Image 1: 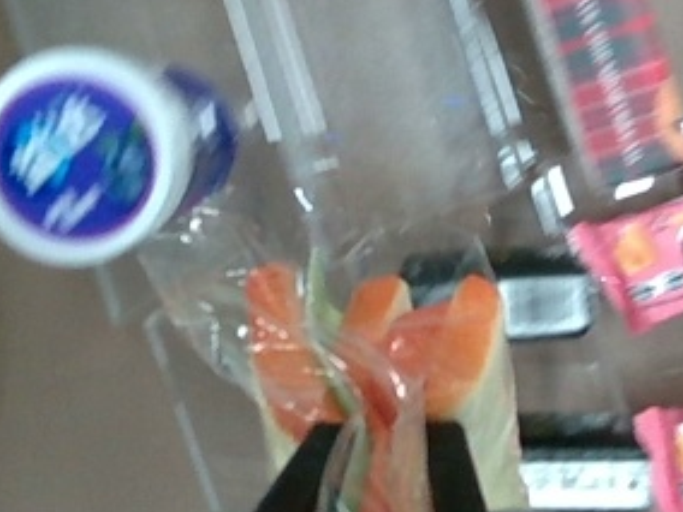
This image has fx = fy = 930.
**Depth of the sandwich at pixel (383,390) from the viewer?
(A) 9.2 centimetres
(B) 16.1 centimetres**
B

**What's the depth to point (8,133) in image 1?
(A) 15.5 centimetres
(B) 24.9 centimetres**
B

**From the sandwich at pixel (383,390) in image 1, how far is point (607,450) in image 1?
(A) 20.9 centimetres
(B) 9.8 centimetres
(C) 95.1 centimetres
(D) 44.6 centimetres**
A

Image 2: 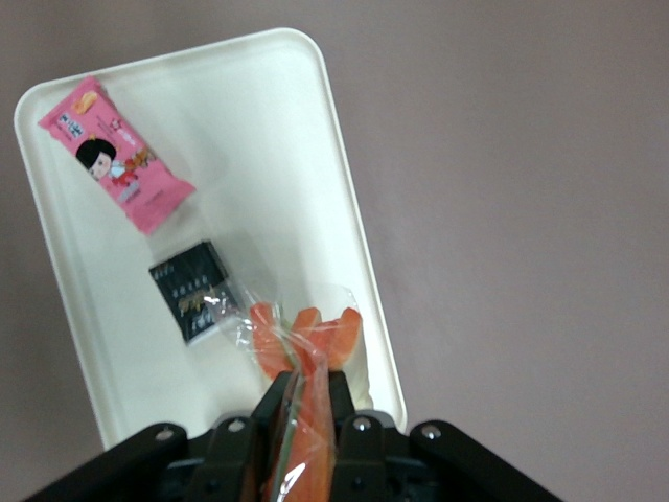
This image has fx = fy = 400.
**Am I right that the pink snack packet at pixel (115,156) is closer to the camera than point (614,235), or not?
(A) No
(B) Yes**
B

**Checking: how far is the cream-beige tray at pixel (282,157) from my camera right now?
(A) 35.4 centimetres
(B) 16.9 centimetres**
A

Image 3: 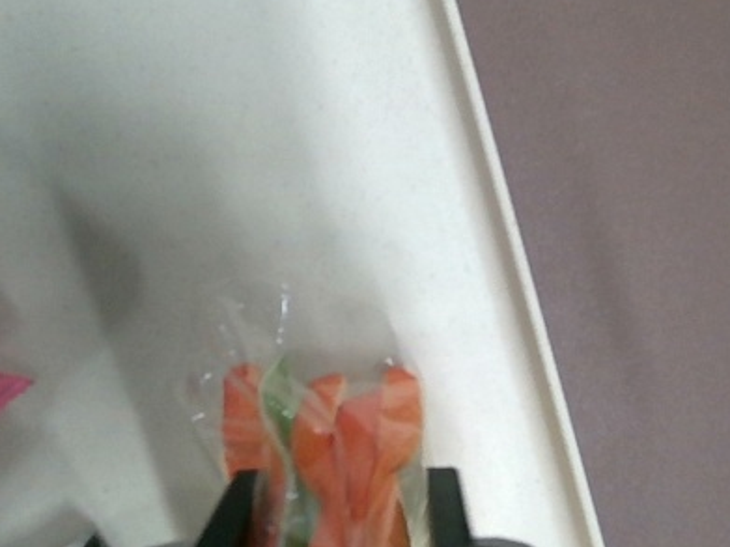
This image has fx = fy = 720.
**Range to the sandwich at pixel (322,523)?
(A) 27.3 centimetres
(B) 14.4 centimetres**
B

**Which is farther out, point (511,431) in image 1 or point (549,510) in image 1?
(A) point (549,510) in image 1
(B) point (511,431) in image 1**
A

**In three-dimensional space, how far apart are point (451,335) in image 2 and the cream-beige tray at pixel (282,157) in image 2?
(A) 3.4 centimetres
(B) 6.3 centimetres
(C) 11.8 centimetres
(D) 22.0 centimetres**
D

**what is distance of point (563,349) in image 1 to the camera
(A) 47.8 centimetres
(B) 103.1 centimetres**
A

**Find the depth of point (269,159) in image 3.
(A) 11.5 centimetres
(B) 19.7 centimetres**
B

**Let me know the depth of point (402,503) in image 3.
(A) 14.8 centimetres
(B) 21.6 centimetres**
A

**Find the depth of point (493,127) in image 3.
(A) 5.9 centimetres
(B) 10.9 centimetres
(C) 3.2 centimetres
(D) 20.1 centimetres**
D

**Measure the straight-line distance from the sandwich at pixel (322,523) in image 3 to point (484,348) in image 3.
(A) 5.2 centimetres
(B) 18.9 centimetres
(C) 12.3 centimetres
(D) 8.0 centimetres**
D

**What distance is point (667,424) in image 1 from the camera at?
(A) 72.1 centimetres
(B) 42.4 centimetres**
B

